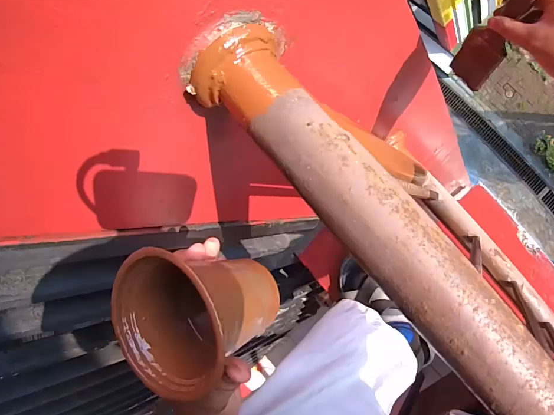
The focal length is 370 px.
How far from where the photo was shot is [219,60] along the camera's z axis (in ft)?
0.69

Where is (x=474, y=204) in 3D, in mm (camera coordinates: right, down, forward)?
(355, -7, 590)

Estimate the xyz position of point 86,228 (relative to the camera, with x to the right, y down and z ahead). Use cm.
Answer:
(-16.6, 1.6, 28.2)

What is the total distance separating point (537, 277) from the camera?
53.2 cm

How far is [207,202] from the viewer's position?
1.279ft

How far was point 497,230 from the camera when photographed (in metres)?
0.57

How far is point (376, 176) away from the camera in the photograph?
178 mm

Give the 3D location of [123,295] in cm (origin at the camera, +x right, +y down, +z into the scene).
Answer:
(-9.8, 5.3, 20.9)

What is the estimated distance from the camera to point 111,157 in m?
0.24

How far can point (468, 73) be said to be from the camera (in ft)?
1.20

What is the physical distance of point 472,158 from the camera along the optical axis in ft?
16.28

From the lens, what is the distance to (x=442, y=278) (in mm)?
154
